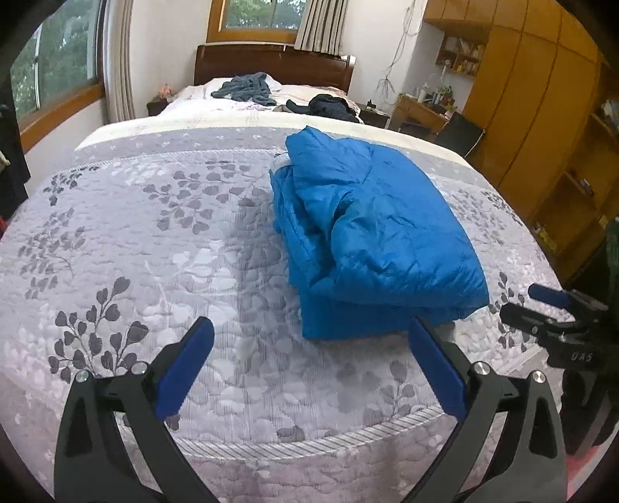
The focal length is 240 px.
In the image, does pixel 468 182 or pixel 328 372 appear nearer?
pixel 328 372

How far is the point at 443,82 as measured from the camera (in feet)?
7.020

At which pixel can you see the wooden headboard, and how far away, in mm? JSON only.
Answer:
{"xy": [271, 62], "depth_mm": 1904}

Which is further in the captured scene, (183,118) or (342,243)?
(183,118)

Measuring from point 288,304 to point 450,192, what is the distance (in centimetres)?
48.4

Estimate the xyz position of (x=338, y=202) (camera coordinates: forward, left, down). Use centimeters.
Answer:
(18.7, -2.3, -4.3)

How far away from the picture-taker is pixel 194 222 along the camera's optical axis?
0.296 meters

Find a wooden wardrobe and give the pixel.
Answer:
(542,128)

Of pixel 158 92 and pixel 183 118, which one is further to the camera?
pixel 158 92

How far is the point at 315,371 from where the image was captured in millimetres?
204

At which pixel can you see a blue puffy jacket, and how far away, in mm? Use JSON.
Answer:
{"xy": [371, 236], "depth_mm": 172}

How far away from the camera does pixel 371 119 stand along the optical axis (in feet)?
7.591

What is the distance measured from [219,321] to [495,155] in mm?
1971

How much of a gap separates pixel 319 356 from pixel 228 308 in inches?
4.06

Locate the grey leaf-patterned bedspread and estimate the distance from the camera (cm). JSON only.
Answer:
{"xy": [155, 240], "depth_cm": 26.3}

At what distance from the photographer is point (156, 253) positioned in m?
0.251

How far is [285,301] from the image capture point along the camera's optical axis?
0.815ft

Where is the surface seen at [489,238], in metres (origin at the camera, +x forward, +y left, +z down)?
(0.406, -0.384, -0.037)

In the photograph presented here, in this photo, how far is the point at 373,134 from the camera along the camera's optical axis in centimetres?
64.2

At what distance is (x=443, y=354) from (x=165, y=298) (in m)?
0.252

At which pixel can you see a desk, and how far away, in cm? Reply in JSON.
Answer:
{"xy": [422, 108], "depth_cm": 201.2}

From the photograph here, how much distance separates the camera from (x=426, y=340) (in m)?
0.096
